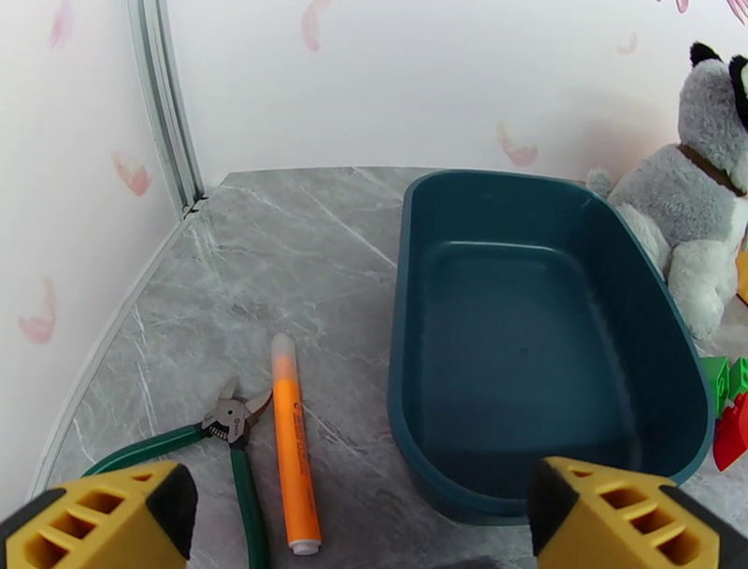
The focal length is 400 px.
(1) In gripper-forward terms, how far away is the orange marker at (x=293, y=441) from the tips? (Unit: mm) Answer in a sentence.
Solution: Looking down the gripper's axis, the fingertips are behind the orange marker at (x=293, y=441) by 75 millimetres.
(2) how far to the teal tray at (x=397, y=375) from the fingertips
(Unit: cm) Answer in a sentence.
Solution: Measured from the fingertips, the teal tray at (x=397, y=375) is 6.4 centimetres away.
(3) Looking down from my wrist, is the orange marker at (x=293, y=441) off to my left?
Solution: Yes
